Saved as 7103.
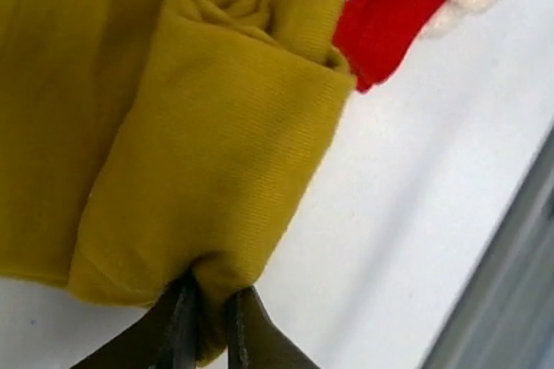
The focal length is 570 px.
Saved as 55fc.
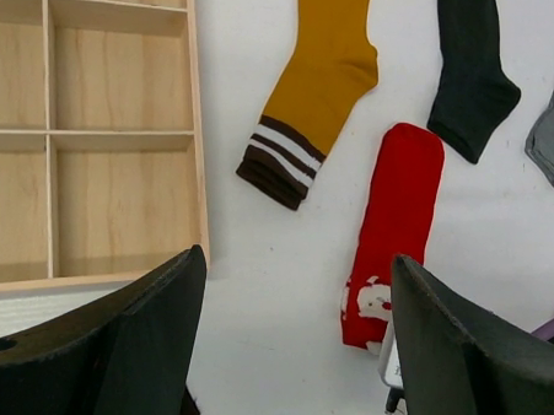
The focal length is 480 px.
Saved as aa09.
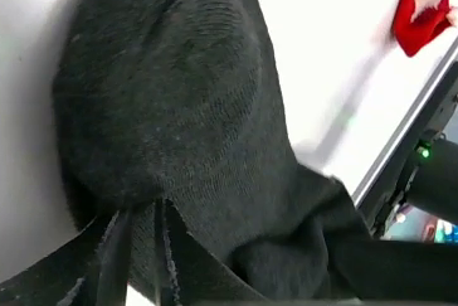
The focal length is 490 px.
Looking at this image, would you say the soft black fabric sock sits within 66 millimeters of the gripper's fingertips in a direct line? Yep
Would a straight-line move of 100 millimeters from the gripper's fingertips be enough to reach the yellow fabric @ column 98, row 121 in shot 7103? Yep
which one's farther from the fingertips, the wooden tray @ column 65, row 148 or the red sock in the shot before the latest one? The red sock
